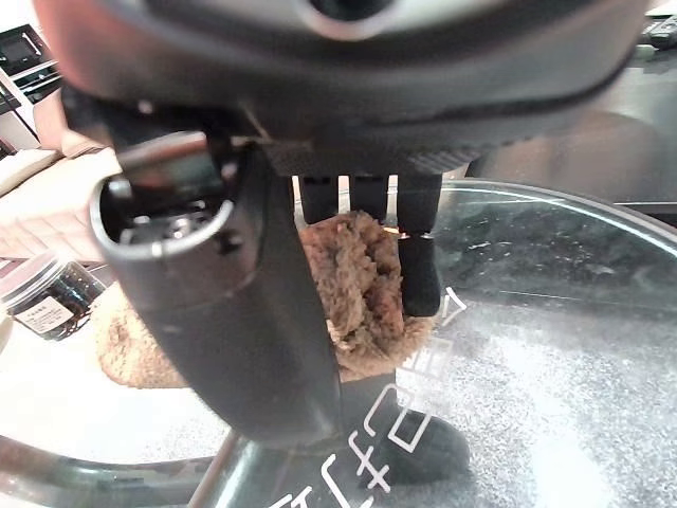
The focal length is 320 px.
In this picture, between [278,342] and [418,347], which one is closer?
[278,342]

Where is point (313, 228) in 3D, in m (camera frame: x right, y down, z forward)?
(-0.008, -0.012, 0.105)

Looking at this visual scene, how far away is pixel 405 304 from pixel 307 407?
0.179 ft

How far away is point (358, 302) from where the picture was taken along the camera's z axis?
0.333 ft

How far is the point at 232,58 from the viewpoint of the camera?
0.042 metres

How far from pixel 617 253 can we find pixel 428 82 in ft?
0.543

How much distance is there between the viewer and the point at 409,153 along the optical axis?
6.5 centimetres

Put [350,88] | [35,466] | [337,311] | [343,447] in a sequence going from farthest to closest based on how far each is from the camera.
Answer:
1. [35,466]
2. [343,447]
3. [337,311]
4. [350,88]

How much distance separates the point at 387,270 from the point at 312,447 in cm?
8.7

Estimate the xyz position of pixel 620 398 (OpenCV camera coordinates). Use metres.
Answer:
(0.099, 0.047, 0.112)

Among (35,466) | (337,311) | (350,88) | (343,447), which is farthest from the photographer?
(35,466)

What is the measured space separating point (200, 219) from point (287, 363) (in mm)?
34

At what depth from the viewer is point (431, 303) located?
0.116 m

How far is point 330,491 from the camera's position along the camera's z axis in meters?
0.125

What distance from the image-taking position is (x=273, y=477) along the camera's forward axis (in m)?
0.137

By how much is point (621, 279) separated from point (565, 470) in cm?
9.0

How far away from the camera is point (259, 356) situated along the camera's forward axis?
0.063m

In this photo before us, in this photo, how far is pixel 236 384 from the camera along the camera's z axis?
6.6 cm

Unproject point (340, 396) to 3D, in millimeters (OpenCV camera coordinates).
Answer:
(0, 36, 88)

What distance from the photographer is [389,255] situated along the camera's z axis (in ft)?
0.365

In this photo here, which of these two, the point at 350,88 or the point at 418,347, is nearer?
the point at 350,88

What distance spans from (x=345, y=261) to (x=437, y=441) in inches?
3.18
